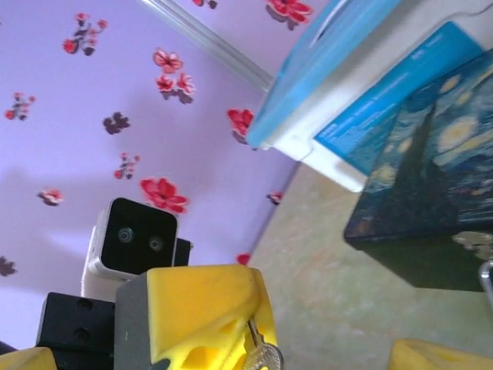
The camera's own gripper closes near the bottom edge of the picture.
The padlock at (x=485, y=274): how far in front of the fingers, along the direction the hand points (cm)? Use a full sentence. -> In the pointing direction, the distance still to close between the jaws and the padlock at (x=485, y=274) is 11.7 cm.
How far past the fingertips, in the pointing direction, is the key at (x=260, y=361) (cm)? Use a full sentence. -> Along the gripper's pointing direction, the key at (x=260, y=361) lies ahead of the fingertips by 0.9 cm.
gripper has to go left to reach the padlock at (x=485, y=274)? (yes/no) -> No
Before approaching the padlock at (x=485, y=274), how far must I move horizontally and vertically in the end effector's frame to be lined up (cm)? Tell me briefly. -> It's 16.7 cm to the right and 5.1 cm down.
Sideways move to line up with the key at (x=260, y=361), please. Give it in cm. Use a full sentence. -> The side offset from the fingertips to the key at (x=260, y=361) works out to 1.2 cm to the right.
